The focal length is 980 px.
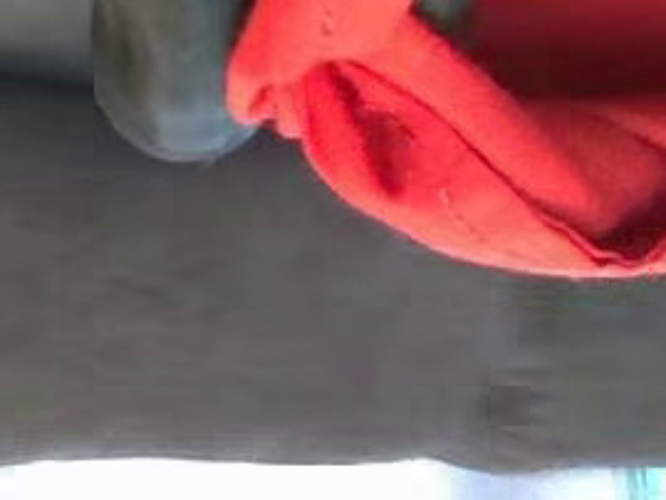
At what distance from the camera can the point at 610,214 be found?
0.255 feet

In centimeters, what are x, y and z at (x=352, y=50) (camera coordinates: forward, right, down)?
(6.3, 0.1, -1.3)

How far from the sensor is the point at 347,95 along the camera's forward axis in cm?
7.1

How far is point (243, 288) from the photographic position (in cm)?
54.6

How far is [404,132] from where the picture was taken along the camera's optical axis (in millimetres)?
72

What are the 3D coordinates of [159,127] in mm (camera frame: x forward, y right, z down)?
(74, -13, -9)

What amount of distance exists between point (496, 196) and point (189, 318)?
18.43 inches

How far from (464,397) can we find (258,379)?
0.169 m

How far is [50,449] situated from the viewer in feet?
1.740

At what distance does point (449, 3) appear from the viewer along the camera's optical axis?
65 mm

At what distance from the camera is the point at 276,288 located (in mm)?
557

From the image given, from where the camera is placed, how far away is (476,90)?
0.068 m

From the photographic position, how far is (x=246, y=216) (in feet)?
1.798

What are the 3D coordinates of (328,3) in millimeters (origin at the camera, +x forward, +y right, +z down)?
(61, 0, -15)
